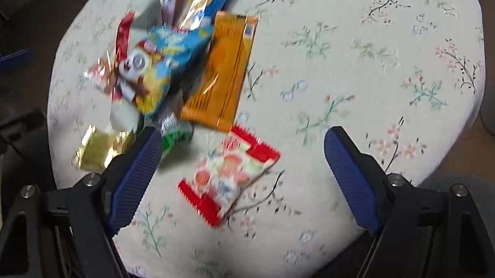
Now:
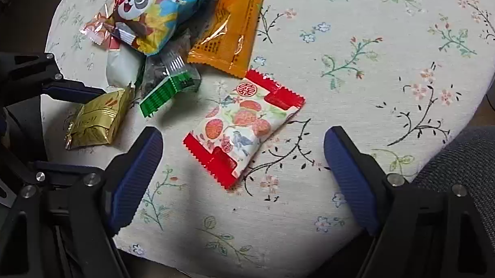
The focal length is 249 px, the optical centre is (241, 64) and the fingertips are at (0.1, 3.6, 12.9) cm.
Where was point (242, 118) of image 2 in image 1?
[226, 170]
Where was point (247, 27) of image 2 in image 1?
[233, 85]
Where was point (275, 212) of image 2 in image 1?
[253, 246]
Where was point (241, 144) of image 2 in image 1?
[224, 191]
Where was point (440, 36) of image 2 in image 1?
[412, 90]
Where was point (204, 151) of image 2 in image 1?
[195, 196]
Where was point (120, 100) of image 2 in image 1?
[123, 143]
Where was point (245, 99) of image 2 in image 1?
[229, 152]
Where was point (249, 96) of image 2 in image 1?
[233, 150]
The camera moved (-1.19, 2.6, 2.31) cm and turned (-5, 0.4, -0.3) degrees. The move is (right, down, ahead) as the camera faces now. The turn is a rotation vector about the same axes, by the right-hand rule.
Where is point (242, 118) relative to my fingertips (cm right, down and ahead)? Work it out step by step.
In image 1: (226, 170)
Lens distortion: too large to triangulate
Estimated depth: about 13.3 cm
Right of the camera = (x - centre x) * depth / focal length = (242 - 241) * 13.3 / 249 = 0.1 cm
Down from the camera = (y - centre y) * depth / focal length = (118 - 64) * 13.3 / 249 = 2.9 cm
From the fingertips = (right, down, depth) - fingertips = (0.1, 2.9, 13.3) - (0.1, 3.6, 12.9) = (0.0, -0.7, 0.4) cm
If I closed now, would that point be between the fingertips? maybe
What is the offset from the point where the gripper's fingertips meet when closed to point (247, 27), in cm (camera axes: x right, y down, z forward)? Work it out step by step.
In image 1: (233, 85)
Lens distortion: small
Corrected for the turn = (233, 85) rotated by (5, -0.4, 0.3) degrees = (231, 63)
Disparity in y = 63 - 27 = 36 px
Pixels from centre = 63 - 64 = -1 px
Depth = (focal length * move down - pixels from centre * move ahead) / disparity = (249 * 2.6 - (-1) * 2.31) / 36 = (647.4 - (-2.31)) / 36 = 649.71 / 36 = 18.0 cm
Right of the camera = (x - centre x) * depth / focal length = (247 - 241) * 18.0 / 249 = 0.4 cm
Down from the camera = (y - centre y) * depth / focal length = (27 - 64) * 18.0 / 249 = -2.7 cm
From the fingertips = (right, down, depth) - fingertips = (0.4, -2.7, 18.0) - (0.1, 3.6, 12.9) = (0.3, -6.3, 5.1) cm
If I closed now, would that point be between the fingertips? no
